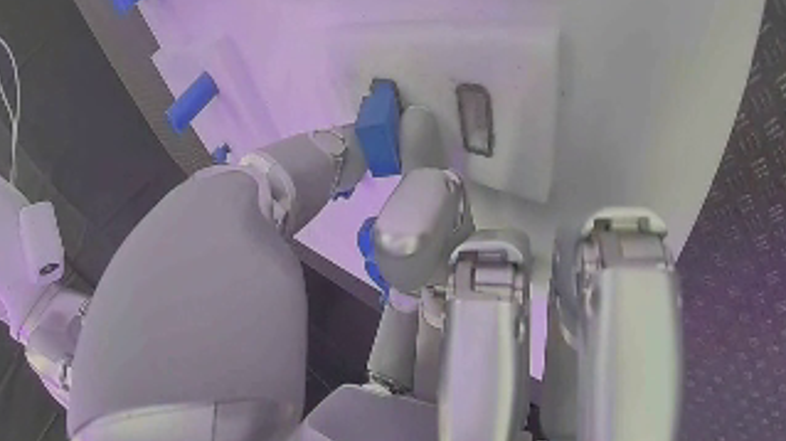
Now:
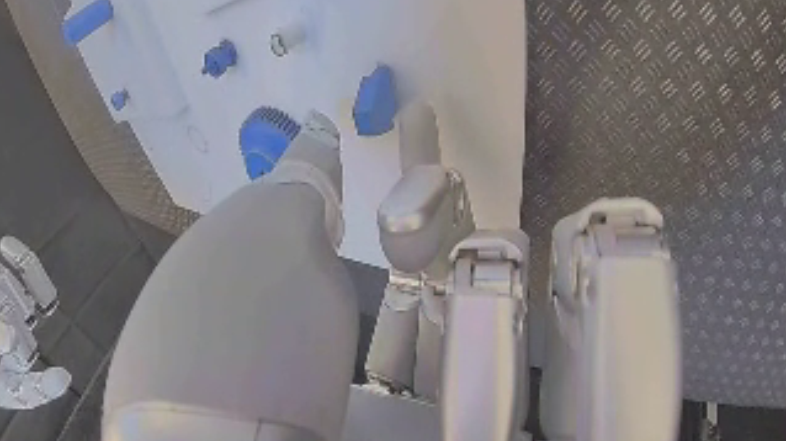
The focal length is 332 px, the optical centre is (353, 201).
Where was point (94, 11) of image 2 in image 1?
[197, 91]
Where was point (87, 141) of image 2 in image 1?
[168, 138]
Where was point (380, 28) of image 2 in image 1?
[530, 233]
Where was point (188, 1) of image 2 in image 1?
[311, 113]
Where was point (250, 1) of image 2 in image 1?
hidden
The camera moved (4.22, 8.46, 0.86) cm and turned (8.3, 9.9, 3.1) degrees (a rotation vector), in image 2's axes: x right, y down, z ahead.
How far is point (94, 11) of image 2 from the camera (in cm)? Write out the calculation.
Match in image 1: (197, 91)
Lens distortion: too large to triangulate
Depth by eye ≈ 17.8 cm
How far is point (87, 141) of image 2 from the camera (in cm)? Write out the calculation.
Match in image 1: (168, 138)
Lens distortion: too large to triangulate
Depth by eye ≈ 45.6 cm
